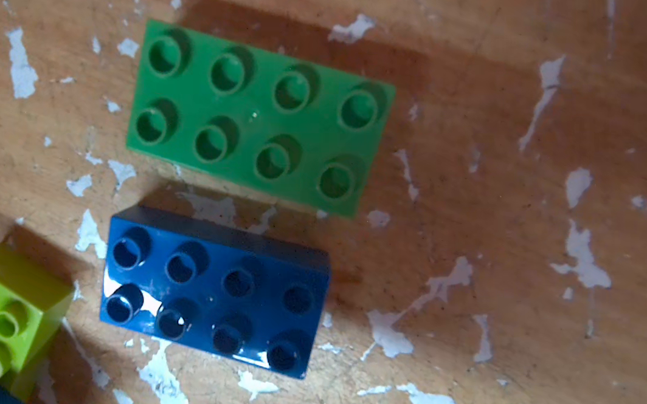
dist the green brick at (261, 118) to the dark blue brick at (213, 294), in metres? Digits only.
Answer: 0.046
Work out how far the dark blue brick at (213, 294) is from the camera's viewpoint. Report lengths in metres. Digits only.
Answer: 0.109
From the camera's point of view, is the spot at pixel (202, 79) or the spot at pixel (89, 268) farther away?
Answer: spot at pixel (89, 268)
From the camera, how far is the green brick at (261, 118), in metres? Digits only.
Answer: 0.103
